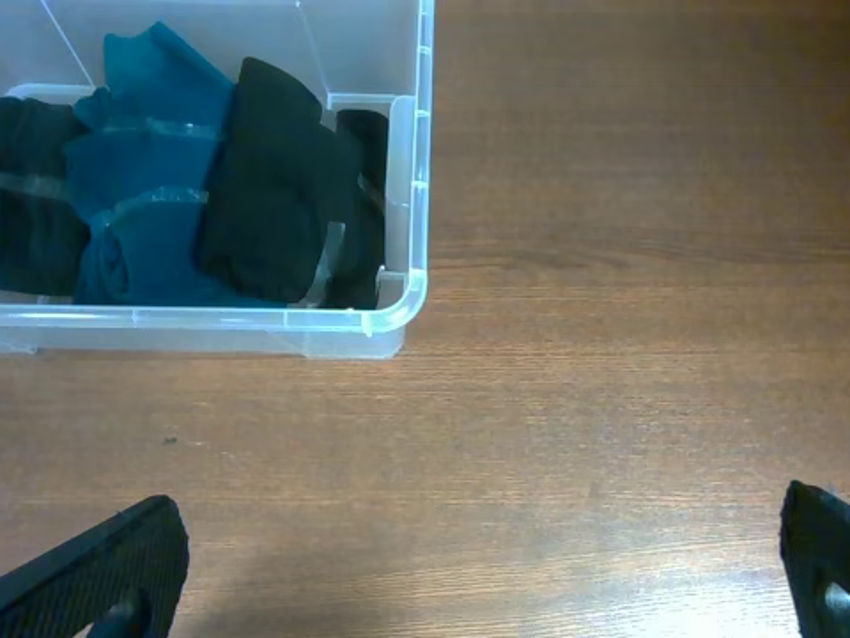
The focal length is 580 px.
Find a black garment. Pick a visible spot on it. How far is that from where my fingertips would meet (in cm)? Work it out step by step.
Where the fingertips would meet: at (455, 528), depth ≈ 9.5 cm
Black garment: at (20, 233), depth ≈ 41.1 cm
Ahead = object depth − fingertip depth = 41.1 − 9.5 = 31.6 cm
Right of the fingertips ≈ -31.5 cm
Down from the fingertips ≈ -9.5 cm
Straight-line distance = √(ahead² + right² + down²) = √(31.6² + (-31.5)² + (-9.5)²) = 45.6 cm
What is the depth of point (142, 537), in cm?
7.8
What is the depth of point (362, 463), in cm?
41.5
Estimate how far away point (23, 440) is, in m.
0.409
